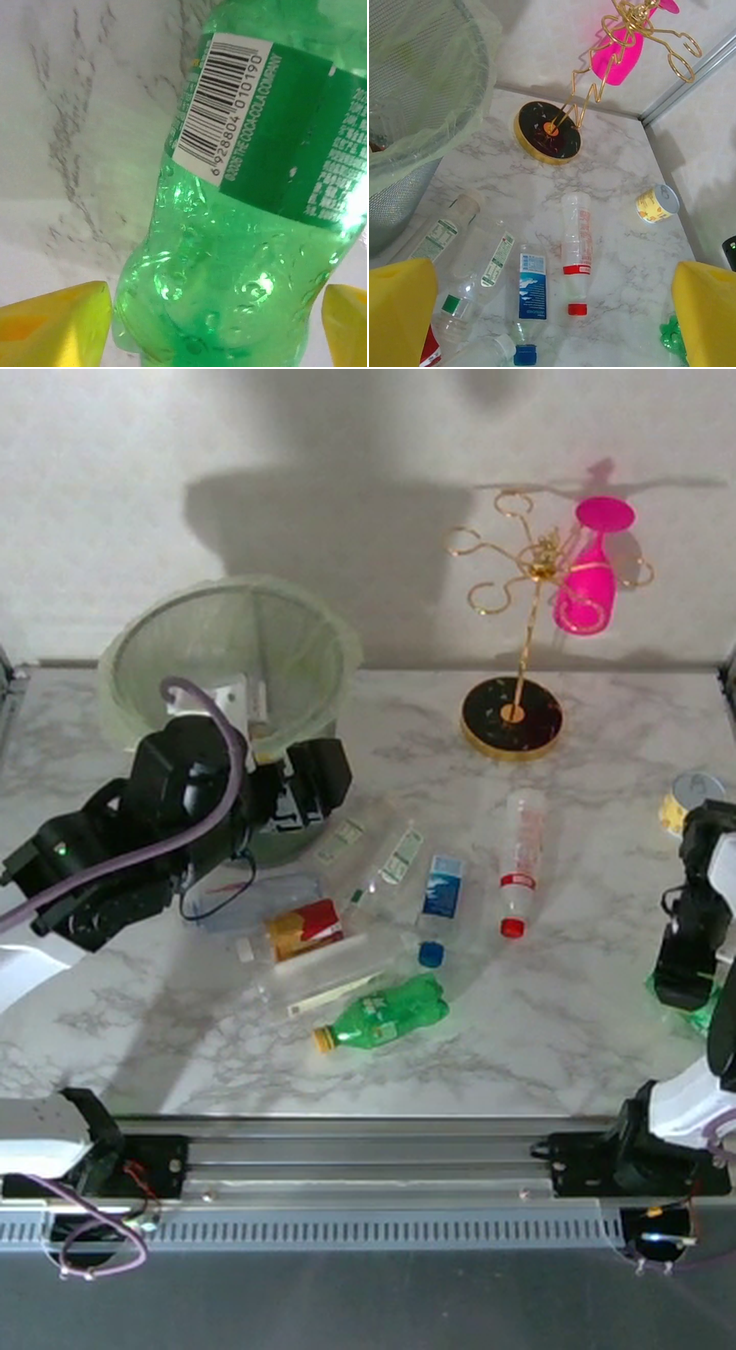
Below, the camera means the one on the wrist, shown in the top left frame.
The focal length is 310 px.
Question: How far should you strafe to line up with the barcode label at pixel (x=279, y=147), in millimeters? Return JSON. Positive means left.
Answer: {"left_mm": -14}

